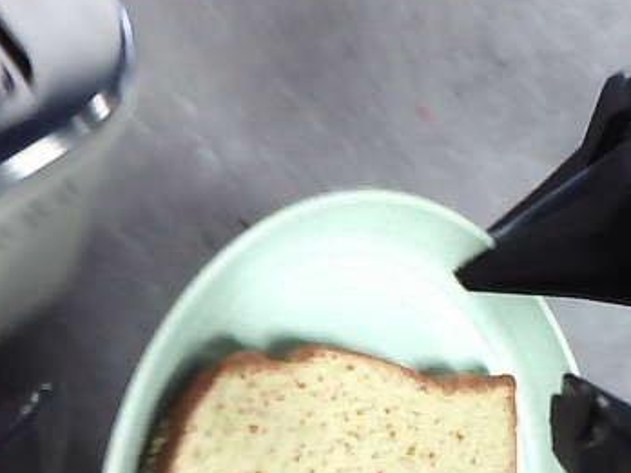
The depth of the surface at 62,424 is 12.9 centimetres.
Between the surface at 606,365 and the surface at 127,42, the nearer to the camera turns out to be the surface at 127,42.
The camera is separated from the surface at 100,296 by 42.1 centimetres.
